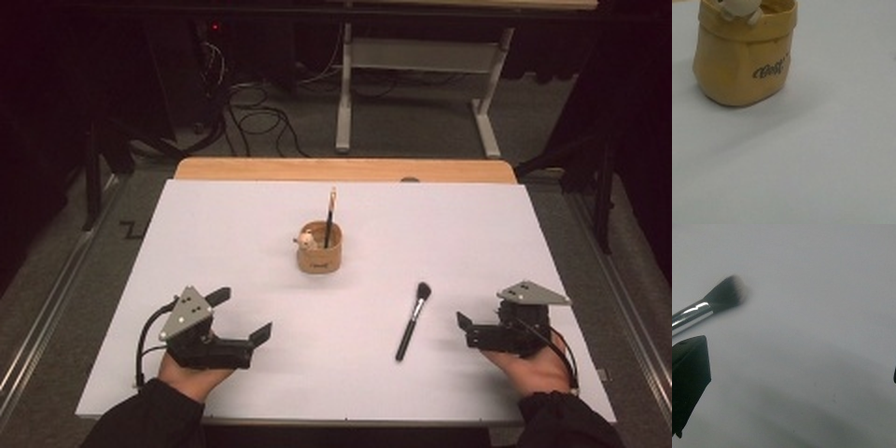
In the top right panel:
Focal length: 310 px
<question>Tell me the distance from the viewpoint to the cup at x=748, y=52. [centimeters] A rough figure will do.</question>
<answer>23 centimeters.</answer>
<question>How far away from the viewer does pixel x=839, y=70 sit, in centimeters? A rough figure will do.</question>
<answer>33 centimeters.</answer>
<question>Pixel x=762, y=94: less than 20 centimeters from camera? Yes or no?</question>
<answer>No.</answer>
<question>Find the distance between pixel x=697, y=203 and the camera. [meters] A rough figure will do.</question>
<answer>0.18 meters.</answer>
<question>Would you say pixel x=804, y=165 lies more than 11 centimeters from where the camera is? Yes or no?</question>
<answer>Yes.</answer>
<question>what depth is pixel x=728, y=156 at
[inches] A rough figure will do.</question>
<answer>9 inches.</answer>
